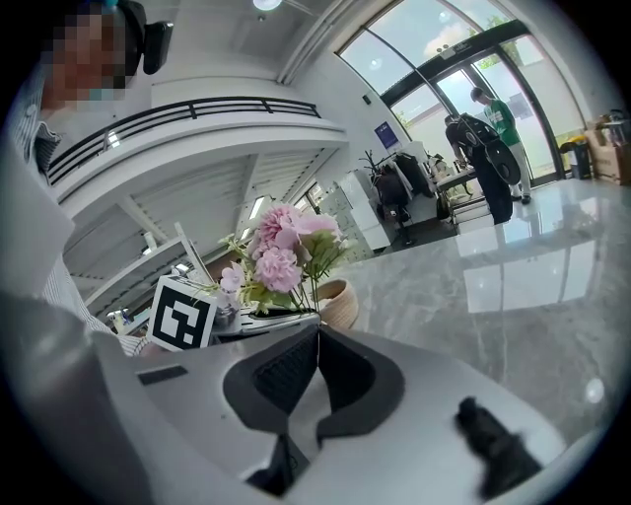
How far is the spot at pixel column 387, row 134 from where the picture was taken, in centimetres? About 223.9 cm
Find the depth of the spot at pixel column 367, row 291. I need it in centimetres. About 46.2 cm
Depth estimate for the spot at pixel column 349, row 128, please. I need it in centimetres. About 263.5 cm
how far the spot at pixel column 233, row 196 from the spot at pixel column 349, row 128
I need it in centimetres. About 295.3 cm
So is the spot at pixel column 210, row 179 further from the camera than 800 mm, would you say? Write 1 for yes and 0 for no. 1
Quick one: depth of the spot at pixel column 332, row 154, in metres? About 3.202 m
